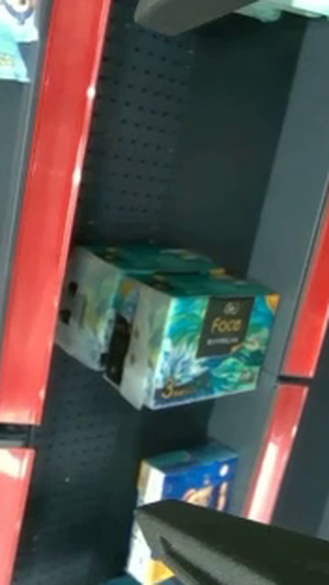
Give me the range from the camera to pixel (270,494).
The camera is separated from pixel (270,494) by 768 mm.
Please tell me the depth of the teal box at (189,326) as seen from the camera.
Seen from the camera, the teal box at (189,326) lies at a depth of 659 mm.
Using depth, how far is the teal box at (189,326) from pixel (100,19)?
The distance of the teal box at (189,326) from pixel (100,19) is about 321 mm.
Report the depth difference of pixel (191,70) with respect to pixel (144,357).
Taking pixel (144,357) as the reference, pixel (191,70) is farther away by 223 mm.
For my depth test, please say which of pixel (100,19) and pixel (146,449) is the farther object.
Of pixel (100,19) and pixel (146,449), the more distant from the viewpoint is pixel (146,449).
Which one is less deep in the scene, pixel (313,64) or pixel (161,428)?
The nearer to the camera, of pixel (313,64) and pixel (161,428), is pixel (313,64).
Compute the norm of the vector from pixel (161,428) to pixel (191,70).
The distance of pixel (161,428) from pixel (191,70) is about 512 mm.
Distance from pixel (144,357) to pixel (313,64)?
In the real scene, pixel (313,64) and pixel (144,357) are separated by 397 mm, point to point.
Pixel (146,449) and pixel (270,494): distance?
Between pixel (146,449) and pixel (270,494), the distance is 212 mm.
